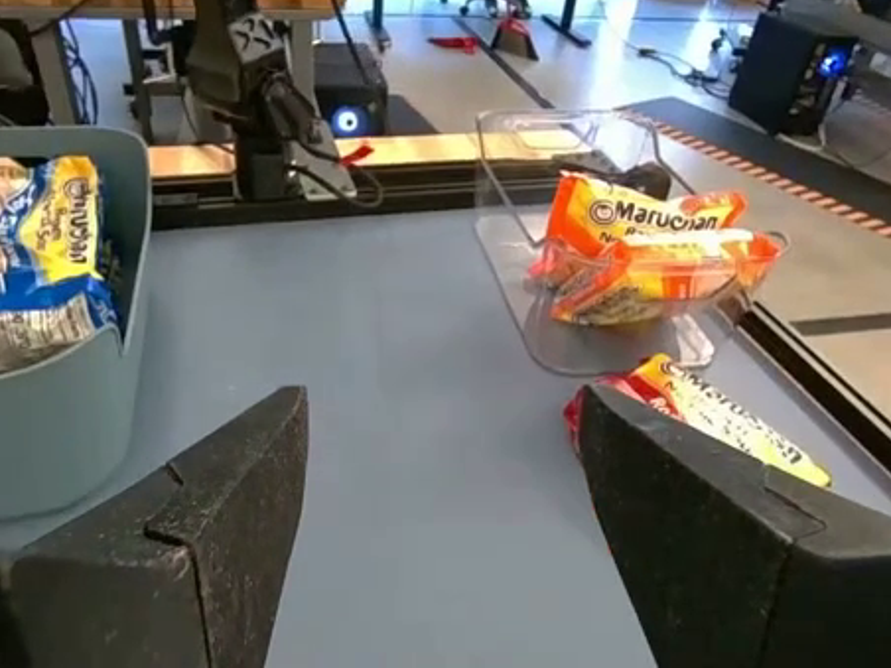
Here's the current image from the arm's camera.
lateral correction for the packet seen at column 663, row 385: right
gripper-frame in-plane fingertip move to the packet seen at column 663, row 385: right: 15.7 cm and down: 13.2 cm
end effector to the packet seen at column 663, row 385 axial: 26.7 cm
